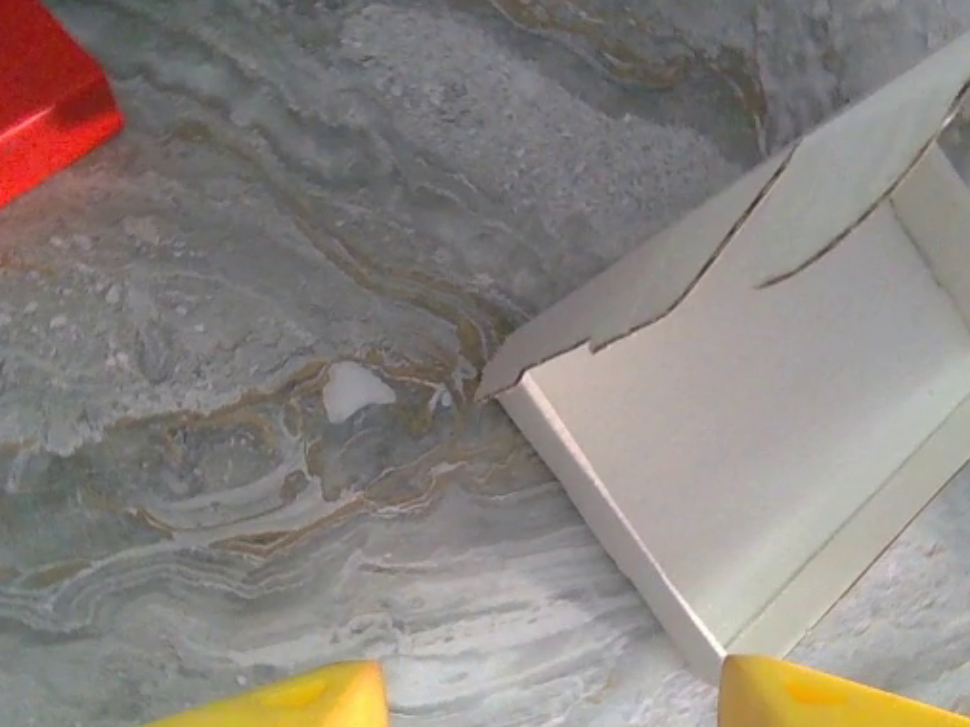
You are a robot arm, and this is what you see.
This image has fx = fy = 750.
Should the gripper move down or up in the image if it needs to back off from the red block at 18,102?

down

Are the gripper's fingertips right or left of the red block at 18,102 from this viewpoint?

right

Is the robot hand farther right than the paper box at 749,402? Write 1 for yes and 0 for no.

0

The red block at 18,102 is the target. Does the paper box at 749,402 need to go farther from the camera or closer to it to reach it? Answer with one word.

closer

